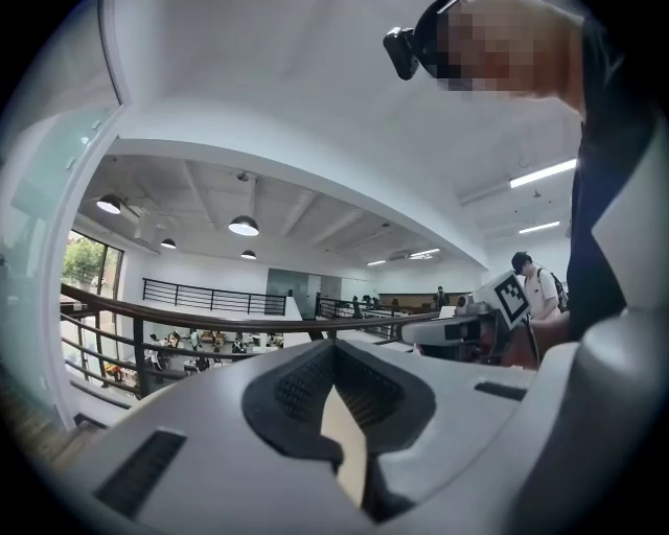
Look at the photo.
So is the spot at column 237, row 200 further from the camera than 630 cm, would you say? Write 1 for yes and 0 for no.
0

